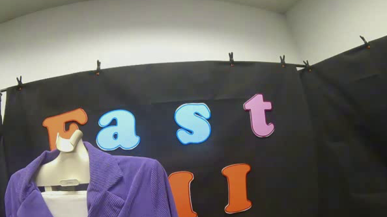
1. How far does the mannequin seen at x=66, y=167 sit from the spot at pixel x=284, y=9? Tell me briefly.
It's about 3.71 meters.
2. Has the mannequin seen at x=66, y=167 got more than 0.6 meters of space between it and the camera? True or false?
False.
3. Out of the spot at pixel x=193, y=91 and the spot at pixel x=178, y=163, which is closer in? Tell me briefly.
Closer: the spot at pixel x=178, y=163
